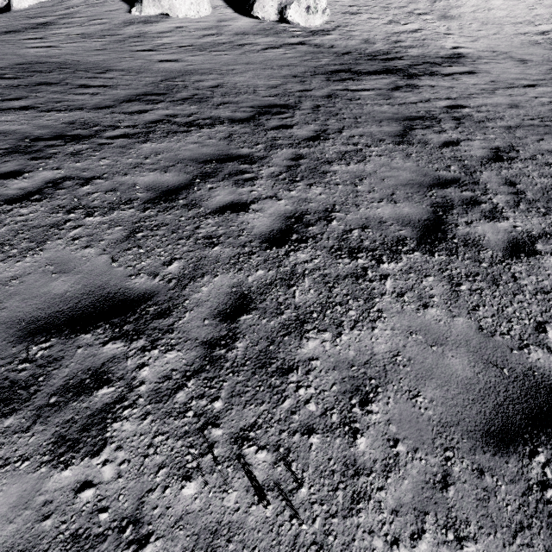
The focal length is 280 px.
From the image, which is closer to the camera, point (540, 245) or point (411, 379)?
point (411, 379)

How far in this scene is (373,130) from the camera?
7215mm

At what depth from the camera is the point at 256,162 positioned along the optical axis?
5562 mm

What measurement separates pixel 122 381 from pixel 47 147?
20.1 ft

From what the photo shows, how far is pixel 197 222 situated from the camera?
13.0ft

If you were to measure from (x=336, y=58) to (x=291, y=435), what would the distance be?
58.3ft

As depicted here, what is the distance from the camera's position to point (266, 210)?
4.29 meters

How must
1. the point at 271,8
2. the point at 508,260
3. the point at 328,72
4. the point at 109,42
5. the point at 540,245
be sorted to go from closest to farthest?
the point at 508,260, the point at 540,245, the point at 328,72, the point at 109,42, the point at 271,8

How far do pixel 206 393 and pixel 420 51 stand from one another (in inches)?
878

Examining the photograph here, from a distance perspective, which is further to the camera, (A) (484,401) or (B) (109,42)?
(B) (109,42)

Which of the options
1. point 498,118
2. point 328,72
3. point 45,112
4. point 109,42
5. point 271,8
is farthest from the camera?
point 271,8

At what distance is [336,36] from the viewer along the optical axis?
17953 millimetres

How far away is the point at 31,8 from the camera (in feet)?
86.7

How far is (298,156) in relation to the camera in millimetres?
5859

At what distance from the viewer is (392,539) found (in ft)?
5.52

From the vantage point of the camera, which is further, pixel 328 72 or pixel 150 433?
pixel 328 72

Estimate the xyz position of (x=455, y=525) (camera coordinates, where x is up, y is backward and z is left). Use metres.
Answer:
(-1.57, -1.74, -1.13)

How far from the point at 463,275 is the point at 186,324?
10.7 feet

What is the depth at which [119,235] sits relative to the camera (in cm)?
371

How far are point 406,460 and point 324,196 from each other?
3.78 m

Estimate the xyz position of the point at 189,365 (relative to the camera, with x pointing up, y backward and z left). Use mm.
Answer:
(-782, -2418, 759)

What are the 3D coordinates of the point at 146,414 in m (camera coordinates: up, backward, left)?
(-1.07, -2.13, 1.00)

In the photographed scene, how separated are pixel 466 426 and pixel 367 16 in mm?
30651
